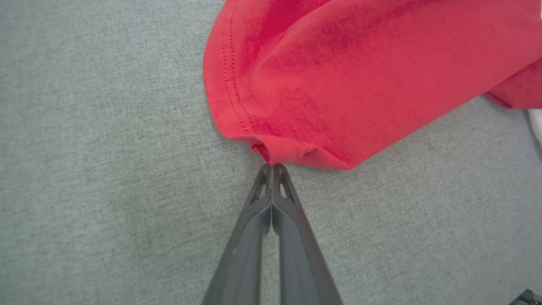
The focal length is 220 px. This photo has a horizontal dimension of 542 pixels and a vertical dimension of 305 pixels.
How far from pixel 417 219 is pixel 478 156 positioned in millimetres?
73

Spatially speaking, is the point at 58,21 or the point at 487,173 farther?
the point at 487,173

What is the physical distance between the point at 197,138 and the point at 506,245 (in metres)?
0.208

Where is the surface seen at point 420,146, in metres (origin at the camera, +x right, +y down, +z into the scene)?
(0.095, -0.004, 0.139)

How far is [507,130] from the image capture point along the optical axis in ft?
0.533

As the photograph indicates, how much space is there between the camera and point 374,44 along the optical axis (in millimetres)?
123

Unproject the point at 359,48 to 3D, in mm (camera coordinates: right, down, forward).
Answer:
(50, -59, 123)

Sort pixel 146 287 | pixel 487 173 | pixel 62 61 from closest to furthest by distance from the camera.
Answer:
pixel 146 287, pixel 62 61, pixel 487 173

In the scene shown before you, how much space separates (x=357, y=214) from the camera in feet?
0.393

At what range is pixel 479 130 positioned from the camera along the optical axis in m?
0.154

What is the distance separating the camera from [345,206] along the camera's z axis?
119 millimetres

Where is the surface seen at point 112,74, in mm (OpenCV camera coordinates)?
(-87, -43, 116)

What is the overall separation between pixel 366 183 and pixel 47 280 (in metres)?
0.158

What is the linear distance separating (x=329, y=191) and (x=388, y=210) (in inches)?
1.46

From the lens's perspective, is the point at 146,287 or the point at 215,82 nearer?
the point at 146,287

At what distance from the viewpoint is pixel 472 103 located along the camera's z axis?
159mm

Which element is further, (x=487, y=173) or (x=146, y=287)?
(x=487, y=173)

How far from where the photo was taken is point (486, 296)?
13.0 centimetres

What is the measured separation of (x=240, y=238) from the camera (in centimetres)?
6.5

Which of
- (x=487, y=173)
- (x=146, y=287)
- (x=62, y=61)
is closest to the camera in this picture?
(x=146, y=287)

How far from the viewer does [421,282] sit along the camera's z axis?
0.390 feet

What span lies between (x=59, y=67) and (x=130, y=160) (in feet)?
0.233

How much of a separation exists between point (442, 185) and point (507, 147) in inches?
3.08
